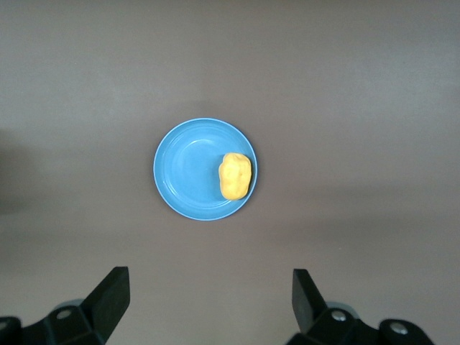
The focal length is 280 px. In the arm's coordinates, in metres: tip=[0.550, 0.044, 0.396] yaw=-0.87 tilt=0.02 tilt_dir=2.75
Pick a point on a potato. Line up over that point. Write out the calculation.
Potato: pixel (235, 176)
Spot straight below the gripper: (228, 182)
Offset right in the image ≈ 0.013 m
Offset up in the image ≈ 0.010 m
Image right, in the arm's axes = (cos(yaw), sin(yaw)) = (cos(-0.87), sin(-0.87)) = (0.645, -0.764)
Image up, in the arm's axes = (-sin(yaw), cos(yaw)) = (0.764, 0.645)
Move = offset right × image right + offset up × image up = 0.013 × (0.645, -0.764) + 0.010 × (0.764, 0.645) = (0.016, -0.003) m
Goal = tip + move = (0.550, 0.044) + (0.016, -0.003) = (0.566, 0.041) m
Length of the move = √(0.016² + (-0.003)²) = 0.016 m
Already lined up (within 0.02 m)? 0.016 < 0.02, so yes
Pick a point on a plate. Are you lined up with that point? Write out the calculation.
Plate: pixel (180, 172)
Spot straight below the gripper: (228, 182)
Offset right in the image ≈ -0.095 m
Offset up in the image ≈ 0.012 m
Image right, in the arm's axes = (cos(yaw), sin(yaw)) = (cos(-0.87), sin(-0.87)) = (0.645, -0.764)
Image up, in the arm's axes = (-sin(yaw), cos(yaw)) = (0.764, 0.645)
Move = offset right × image right + offset up × image up = -0.095 × (0.645, -0.764) + 0.012 × (0.764, 0.645) = (-0.052, 0.080) m
Goal = tip + move = (0.550, 0.044) + (-0.052, 0.080) = (0.498, 0.124) m
Length of the move = √((-0.052)² + 0.080²) = 0.095 m
Lined up (within 0.02 m)? 0.095 ≥ 0.02, so no
